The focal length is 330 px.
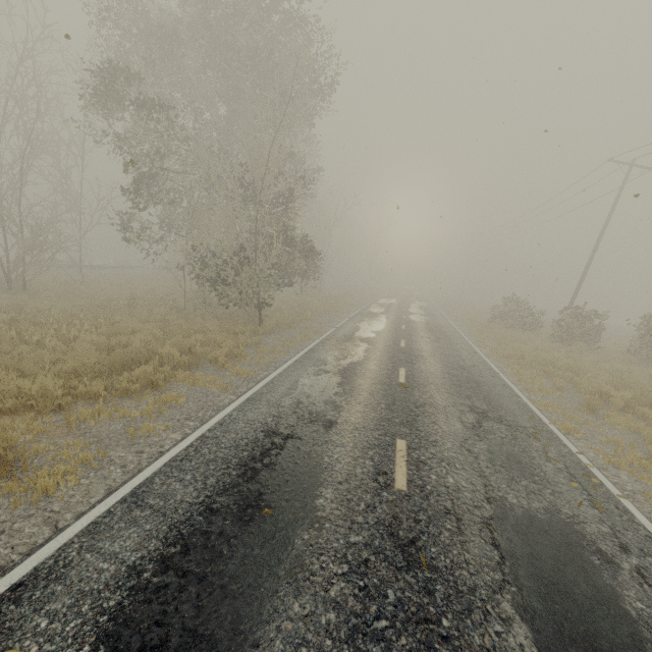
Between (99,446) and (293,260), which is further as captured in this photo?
(293,260)

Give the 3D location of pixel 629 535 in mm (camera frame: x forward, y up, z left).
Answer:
(4531, -2910, -4213)

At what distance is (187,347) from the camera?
36.0ft

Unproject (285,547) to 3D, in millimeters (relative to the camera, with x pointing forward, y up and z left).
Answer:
(3635, -2471, 449)

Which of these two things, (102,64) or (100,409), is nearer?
(100,409)

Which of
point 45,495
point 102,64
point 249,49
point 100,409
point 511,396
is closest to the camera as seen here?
point 45,495

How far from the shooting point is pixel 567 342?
1923cm

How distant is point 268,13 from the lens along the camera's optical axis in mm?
14414

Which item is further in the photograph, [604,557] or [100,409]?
[100,409]

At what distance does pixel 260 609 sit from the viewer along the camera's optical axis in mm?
2961

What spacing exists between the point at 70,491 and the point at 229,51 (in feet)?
56.1

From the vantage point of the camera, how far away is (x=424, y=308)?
33656mm

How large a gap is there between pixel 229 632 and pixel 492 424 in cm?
666

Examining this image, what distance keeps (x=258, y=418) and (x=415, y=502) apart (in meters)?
3.41

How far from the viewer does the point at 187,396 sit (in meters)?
7.75

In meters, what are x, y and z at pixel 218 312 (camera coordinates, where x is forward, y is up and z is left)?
(17.94, 0.76, 5.91)

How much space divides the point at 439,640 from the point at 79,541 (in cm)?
376

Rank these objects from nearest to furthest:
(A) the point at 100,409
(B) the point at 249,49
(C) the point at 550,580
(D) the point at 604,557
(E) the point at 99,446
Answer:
(C) the point at 550,580 < (D) the point at 604,557 < (E) the point at 99,446 < (A) the point at 100,409 < (B) the point at 249,49

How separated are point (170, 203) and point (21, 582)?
15.8 meters

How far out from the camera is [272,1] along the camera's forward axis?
555 inches

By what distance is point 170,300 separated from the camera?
18844 millimetres

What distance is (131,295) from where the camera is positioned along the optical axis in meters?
19.8

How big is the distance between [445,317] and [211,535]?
27495mm
